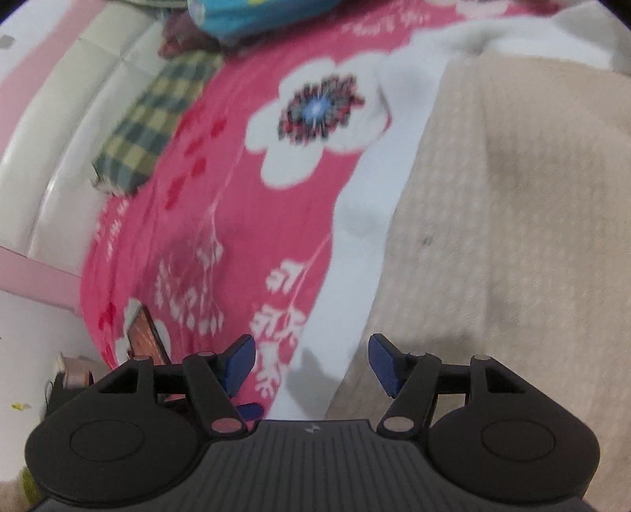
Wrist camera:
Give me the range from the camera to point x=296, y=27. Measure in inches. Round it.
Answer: 15 in.
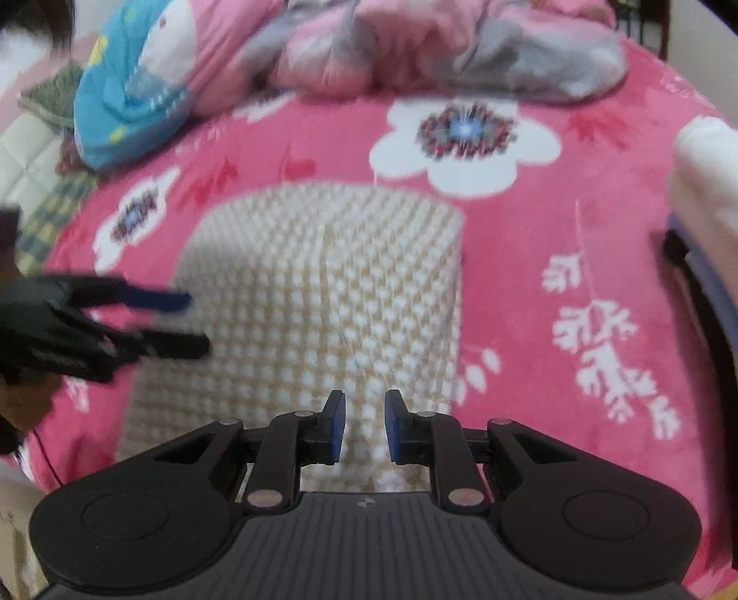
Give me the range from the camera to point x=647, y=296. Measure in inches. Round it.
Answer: 8 in.
